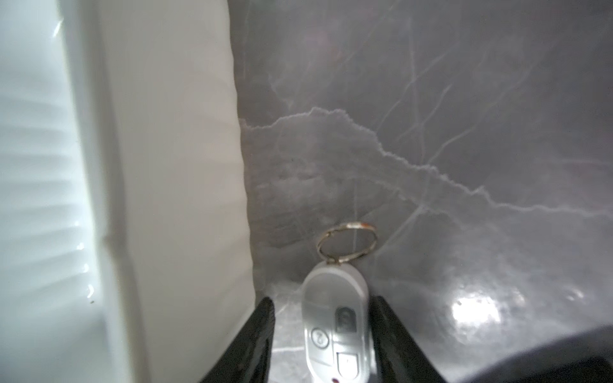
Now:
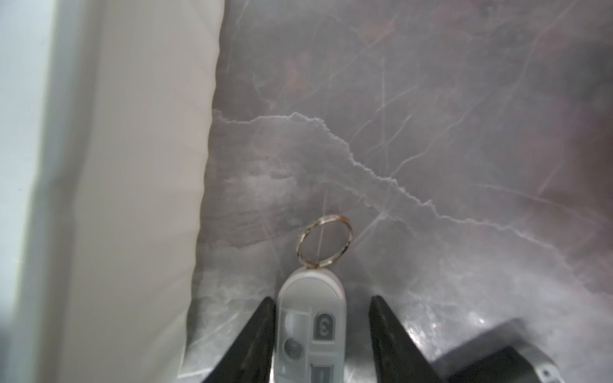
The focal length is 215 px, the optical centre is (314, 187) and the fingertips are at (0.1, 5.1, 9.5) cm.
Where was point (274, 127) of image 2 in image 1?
[295, 127]
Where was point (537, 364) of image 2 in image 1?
out of view
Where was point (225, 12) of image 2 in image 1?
[231, 15]
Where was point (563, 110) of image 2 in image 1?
out of view
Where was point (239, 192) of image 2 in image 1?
[272, 196]
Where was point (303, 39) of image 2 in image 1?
[314, 22]
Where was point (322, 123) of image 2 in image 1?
[344, 114]
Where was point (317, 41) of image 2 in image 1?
[329, 20]
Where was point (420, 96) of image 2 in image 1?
[461, 58]
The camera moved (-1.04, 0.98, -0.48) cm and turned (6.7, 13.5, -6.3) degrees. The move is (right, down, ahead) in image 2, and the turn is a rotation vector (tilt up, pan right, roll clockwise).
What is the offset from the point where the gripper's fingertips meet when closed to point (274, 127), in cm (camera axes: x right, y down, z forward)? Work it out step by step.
In image 1: (295, 127)
Lens distortion: small
With the camera's turn undone = (295, 127) rotated by (-6.7, -13.5, 6.3) degrees = (249, 147)
Disparity in x = 249 − 274 = -25 px
Pixels from centre = 249 − 314 = -65 px
Depth = (focal length × move right − pixels from centre × move ahead) ÷ disparity = (215 × (-1.04) − (-65) × (-0.48)) ÷ (-25) = (-223.6 − 31.2) ÷ (-25) = -254.8 ÷ (-25) = 10.2 cm
Right of the camera ≈ -1.9 cm
Down from the camera ≈ -2.6 cm
Offset = (right, down, depth) − fingertips = (-1.9, -2.6, 10.2) − (0.1, 5.1, 9.5) = (-2.0, -7.7, 0.7) cm
Would the fingertips close on that exact spot? no
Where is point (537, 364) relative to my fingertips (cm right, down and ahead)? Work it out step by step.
In image 1: out of view, so can't triangulate
Depth ≈ 8.0 cm
Right of the camera ≈ 8.3 cm
Down from the camera ≈ 6.2 cm
Offset = (right, down, depth) − fingertips = (8.3, 6.2, 8.0) − (0.1, 5.1, 9.5) = (8.2, 1.1, -1.5) cm
Would the fingertips close on that exact spot? no
